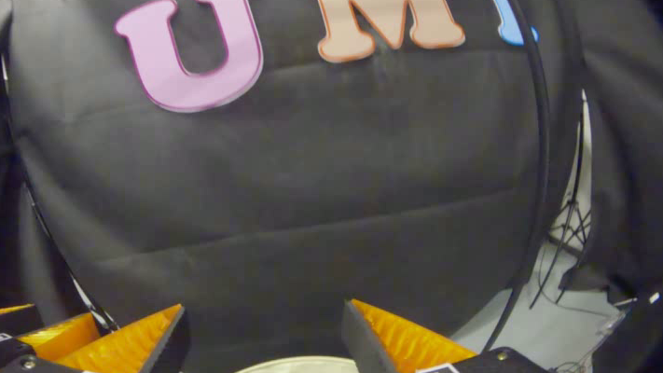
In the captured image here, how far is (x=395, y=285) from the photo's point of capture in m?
0.67

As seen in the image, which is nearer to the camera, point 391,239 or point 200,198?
point 200,198

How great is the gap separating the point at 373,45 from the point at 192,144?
411mm

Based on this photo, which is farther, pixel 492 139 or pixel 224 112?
pixel 492 139

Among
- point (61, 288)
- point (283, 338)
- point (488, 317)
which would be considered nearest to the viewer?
point (61, 288)

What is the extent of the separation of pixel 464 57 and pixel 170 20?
2.041 feet

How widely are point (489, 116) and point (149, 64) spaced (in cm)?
73.1

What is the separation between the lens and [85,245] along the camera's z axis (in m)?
0.46

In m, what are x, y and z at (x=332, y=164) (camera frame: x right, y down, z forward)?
(0.003, -0.047, 0.572)

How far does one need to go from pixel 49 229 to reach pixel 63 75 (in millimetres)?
385

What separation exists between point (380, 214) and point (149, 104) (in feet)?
1.73

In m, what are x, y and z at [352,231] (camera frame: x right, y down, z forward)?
(0.044, 0.104, 0.610)

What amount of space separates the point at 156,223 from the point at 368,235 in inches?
17.34

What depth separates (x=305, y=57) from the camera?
50.6 centimetres

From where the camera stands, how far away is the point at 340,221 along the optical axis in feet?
1.97

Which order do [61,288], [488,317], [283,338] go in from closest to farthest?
[61,288] < [283,338] < [488,317]

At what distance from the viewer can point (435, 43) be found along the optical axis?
0.54 m

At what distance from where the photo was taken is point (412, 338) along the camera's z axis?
0.11 meters

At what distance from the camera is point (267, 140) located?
538 mm

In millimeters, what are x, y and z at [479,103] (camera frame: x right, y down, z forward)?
(345, -203, 594)

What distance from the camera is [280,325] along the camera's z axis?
0.63m

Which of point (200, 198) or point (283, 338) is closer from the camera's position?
point (200, 198)

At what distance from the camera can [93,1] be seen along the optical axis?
368mm
